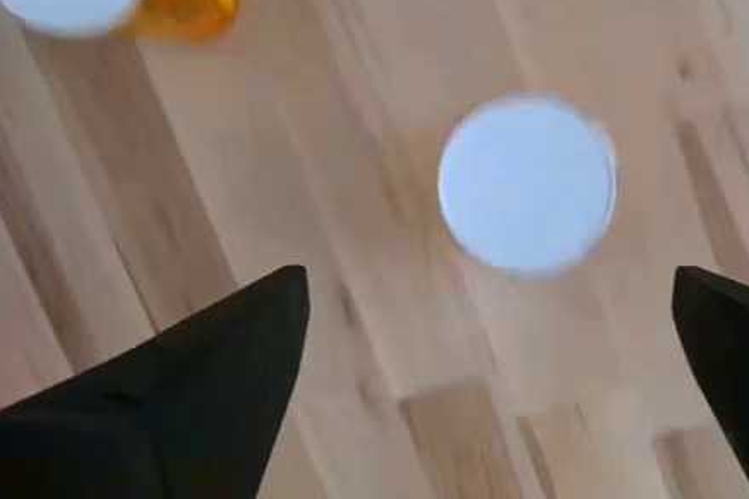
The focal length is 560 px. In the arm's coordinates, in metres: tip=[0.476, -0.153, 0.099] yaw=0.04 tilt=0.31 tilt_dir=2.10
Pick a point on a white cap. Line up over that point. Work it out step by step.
White cap: at (527, 184)
Spot straight below the gripper: (507, 253)
Error right in the image ≈ 0.005 m
Error up in the image ≈ 0.018 m
Image right, in the arm's axes = (cos(yaw), sin(yaw)) = (cos(0.04), sin(0.04)) = (0.999, 0.040)
Image up, in the arm's axes = (-sin(yaw), cos(yaw)) = (-0.040, 0.999)
Move = error right × image right + error up × image up = 0.005 × (0.999, 0.040) + 0.018 × (-0.040, 0.999) = (0.004, 0.018) m
Target = tip + move = (0.476, -0.153) + (0.004, 0.018) = (0.480, -0.135) m
Distance to move = √(0.004² + 0.018²) = 0.018 m
Lined up before the move (within 0.02 m)? 0.018 < 0.02, so yes
